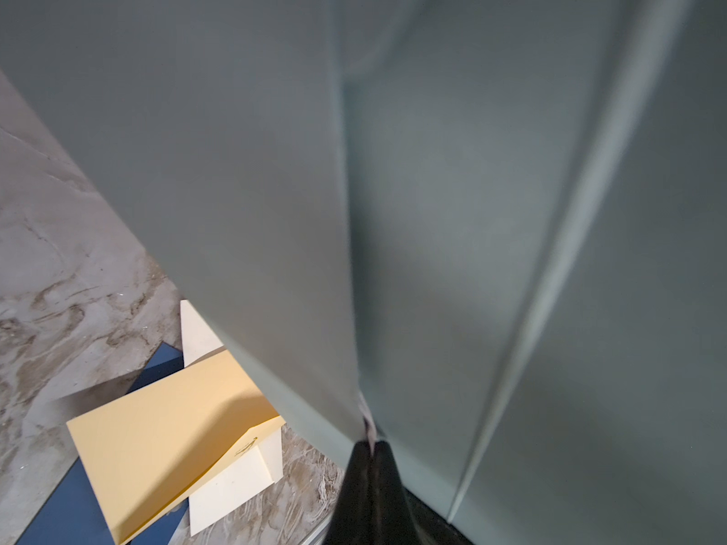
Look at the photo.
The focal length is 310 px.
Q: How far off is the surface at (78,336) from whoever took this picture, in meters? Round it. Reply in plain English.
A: Roughly 0.25 metres from the viewpoint.
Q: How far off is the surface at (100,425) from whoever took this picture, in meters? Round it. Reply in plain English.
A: Roughly 0.25 metres from the viewpoint.
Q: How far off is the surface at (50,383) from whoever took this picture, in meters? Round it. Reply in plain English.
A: Roughly 0.24 metres from the viewpoint.
